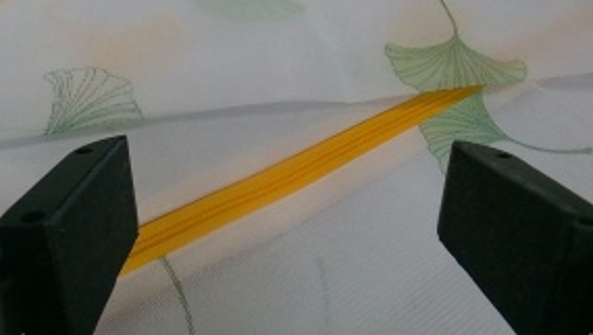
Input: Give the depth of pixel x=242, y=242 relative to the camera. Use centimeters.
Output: Maybe 13.5 cm.
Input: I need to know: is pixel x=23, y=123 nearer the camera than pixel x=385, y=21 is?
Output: Yes
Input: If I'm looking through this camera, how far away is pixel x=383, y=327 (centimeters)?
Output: 12.9 cm or so.
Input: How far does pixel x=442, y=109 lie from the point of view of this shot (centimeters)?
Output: That's 17.8 cm.
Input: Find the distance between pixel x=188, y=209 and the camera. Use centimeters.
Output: Somewhere near 13.8 cm.
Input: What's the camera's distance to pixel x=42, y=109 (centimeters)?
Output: That's 15.0 cm.
